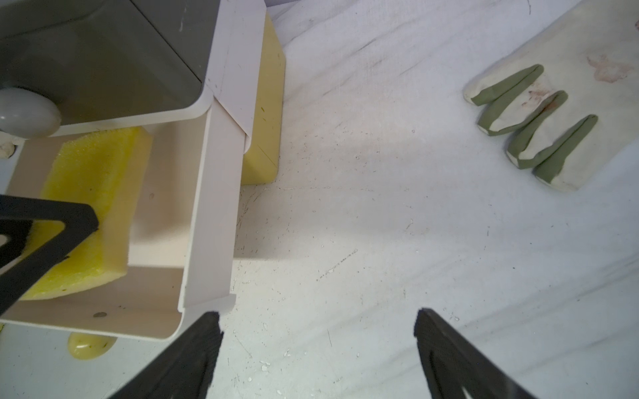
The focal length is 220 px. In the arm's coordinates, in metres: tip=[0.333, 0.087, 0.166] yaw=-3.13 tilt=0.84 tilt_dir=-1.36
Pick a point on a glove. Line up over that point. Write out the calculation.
Glove: at (553, 114)
Going straight down, the gripper lands at: (347, 299)
Gap right in the image ≈ 0.223 m
Gap up in the image ≈ 0.171 m
Image right, in the arm's axes = (cos(yaw), sin(yaw)) = (cos(-3.13), sin(-3.13)) = (-1.000, -0.012)
Image up, in the arm's axes = (-sin(yaw), cos(yaw)) = (0.012, -1.000)
Move = gap right · image right + gap up · image up = 0.223 · (-1.000, -0.012) + 0.171 · (0.012, -1.000) = (-0.221, -0.174) m
Target = tip + move = (0.333, 0.087) + (-0.221, -0.174) = (0.112, -0.087) m
Distance to move = √((-0.221)² + (-0.174)²) = 0.281 m
Lined up already (within 0.02 m)? 0.281 ≥ 0.02, so no
